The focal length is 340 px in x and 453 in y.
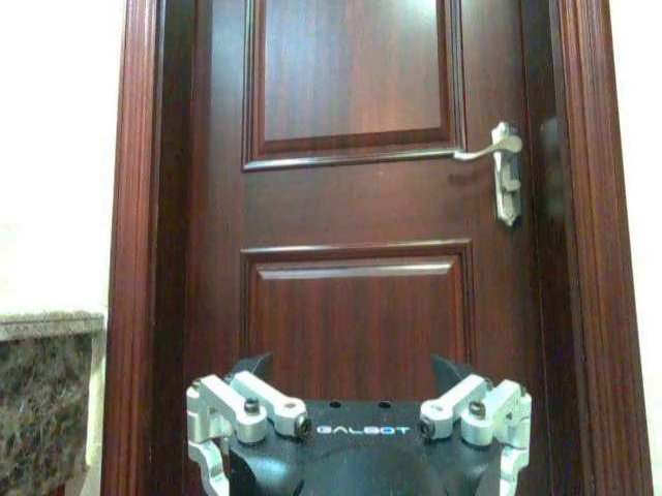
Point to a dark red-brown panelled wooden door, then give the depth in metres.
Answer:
(352, 206), 0.668 metres

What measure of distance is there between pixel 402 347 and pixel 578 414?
27.6 cm

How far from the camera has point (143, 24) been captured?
2.083 ft

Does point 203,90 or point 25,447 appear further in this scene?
point 203,90

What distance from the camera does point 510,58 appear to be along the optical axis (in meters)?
0.656

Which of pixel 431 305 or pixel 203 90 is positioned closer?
pixel 431 305

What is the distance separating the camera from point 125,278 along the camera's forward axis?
1.935 feet

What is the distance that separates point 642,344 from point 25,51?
1.176 metres

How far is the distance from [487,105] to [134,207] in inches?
26.65

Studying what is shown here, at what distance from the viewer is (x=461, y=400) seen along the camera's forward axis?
136 millimetres

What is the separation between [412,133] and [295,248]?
11.37 inches

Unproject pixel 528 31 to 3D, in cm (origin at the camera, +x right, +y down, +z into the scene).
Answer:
(36.0, -31.1, 62.8)

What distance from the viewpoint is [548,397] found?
0.573m

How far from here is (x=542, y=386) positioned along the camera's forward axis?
1.922 feet

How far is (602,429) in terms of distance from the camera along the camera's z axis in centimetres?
47.8

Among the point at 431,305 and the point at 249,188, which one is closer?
the point at 431,305

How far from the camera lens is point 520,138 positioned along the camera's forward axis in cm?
63.7

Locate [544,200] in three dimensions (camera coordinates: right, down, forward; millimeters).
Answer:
(365, -67, 586)
